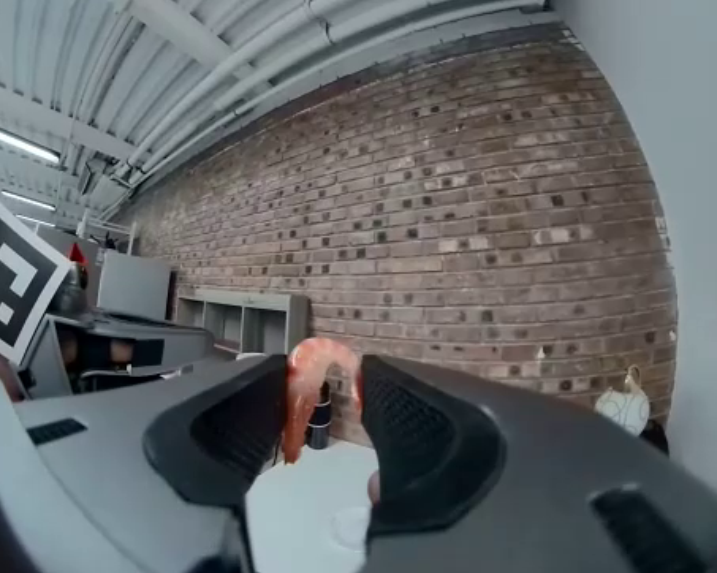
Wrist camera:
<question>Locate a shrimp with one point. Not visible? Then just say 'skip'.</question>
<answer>(x=314, y=391)</answer>
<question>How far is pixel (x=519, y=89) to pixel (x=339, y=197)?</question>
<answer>~0.889 meters</answer>
